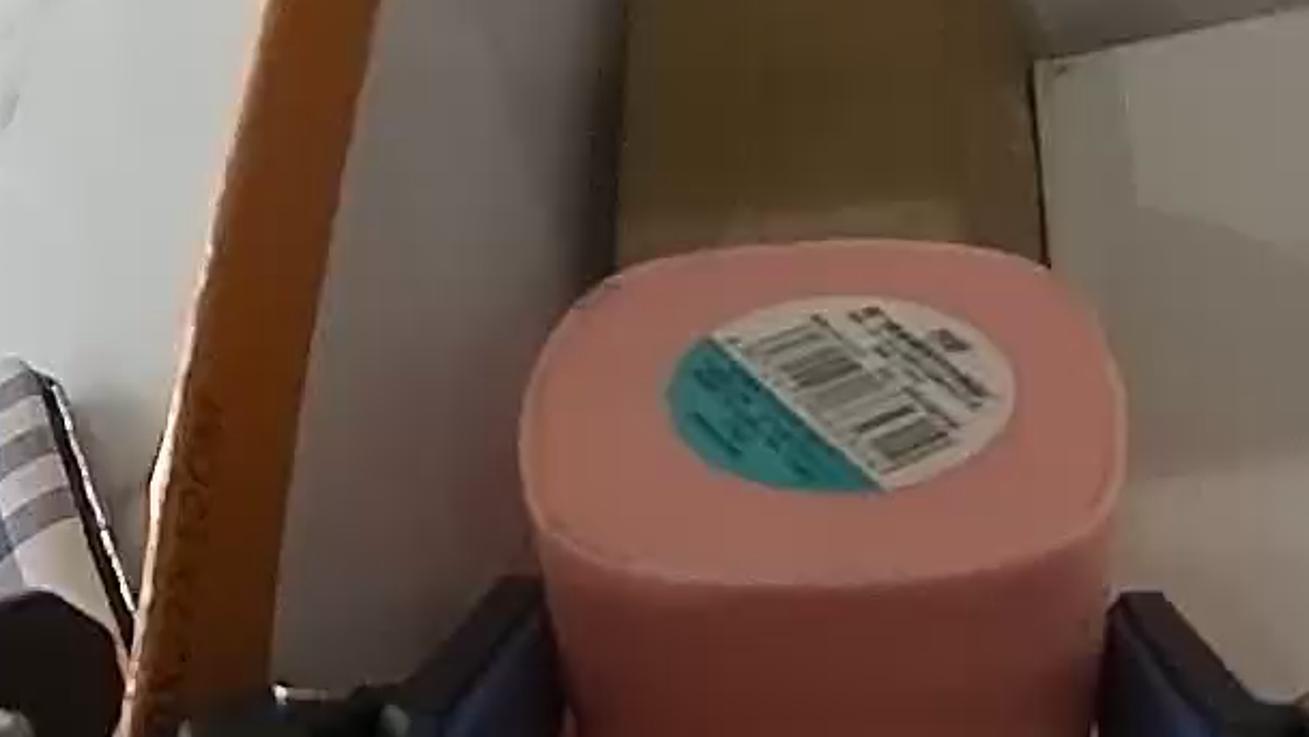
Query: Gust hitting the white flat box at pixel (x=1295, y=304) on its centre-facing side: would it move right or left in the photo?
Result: right
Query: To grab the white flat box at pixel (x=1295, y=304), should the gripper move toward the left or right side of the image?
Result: right
